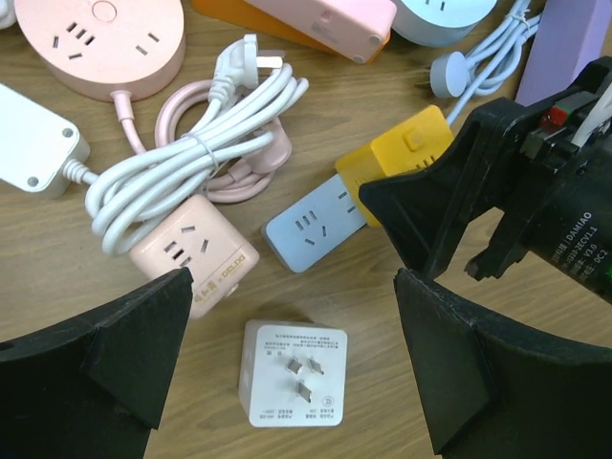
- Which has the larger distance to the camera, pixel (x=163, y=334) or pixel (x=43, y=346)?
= pixel (x=163, y=334)
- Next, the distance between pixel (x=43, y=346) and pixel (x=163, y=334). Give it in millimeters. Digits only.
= 48
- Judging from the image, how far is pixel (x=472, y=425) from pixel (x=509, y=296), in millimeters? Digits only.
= 310
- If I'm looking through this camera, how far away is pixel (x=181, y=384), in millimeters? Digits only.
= 263
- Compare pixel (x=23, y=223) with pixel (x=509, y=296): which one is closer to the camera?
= pixel (x=23, y=223)
